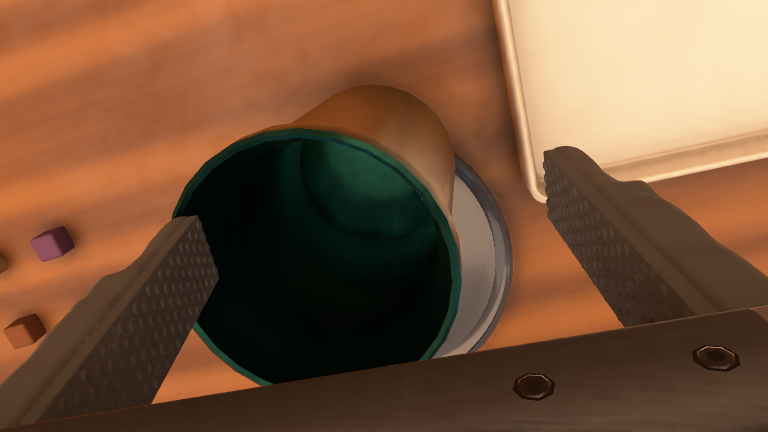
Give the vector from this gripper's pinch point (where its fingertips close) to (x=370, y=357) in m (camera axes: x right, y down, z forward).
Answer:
(-0.002, 0.053, 0.031)

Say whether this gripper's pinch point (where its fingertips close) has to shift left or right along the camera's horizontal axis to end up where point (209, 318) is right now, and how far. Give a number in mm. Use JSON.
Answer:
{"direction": "left", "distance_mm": 61}

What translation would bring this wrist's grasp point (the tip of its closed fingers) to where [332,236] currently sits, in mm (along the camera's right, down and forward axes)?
(-25, 11, 132)

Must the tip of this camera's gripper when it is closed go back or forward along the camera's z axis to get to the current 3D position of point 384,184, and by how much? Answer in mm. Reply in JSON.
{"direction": "forward", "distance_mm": 133}

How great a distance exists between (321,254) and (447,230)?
13.0 centimetres

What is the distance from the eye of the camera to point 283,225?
11.17 inches

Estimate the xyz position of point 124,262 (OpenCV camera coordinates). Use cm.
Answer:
(-16.8, 3.0, 36.9)

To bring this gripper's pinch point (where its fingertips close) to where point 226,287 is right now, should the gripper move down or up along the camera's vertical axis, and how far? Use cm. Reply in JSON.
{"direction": "down", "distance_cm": 2.7}

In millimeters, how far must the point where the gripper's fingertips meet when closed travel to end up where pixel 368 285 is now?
94

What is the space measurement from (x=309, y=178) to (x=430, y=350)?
0.518 feet

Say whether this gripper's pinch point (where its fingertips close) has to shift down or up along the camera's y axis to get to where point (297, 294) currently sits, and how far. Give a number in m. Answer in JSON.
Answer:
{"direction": "down", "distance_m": 0.035}

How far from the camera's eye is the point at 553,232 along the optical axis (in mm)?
349

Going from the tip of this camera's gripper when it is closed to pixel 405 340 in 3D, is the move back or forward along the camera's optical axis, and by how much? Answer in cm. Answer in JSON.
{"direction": "forward", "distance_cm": 2.6}

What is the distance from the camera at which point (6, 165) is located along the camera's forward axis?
35.1 cm

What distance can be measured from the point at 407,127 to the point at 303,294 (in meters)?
0.09

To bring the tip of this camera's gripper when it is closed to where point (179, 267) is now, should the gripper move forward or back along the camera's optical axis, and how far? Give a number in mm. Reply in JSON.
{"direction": "back", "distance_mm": 21}

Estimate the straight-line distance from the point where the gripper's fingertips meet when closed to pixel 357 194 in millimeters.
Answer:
139

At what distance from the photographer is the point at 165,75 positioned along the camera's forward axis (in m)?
0.33

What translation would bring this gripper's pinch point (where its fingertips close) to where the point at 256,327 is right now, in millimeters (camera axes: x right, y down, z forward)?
(-46, 43, 36)

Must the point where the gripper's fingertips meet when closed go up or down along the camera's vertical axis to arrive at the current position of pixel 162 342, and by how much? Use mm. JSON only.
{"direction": "down", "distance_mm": 32}
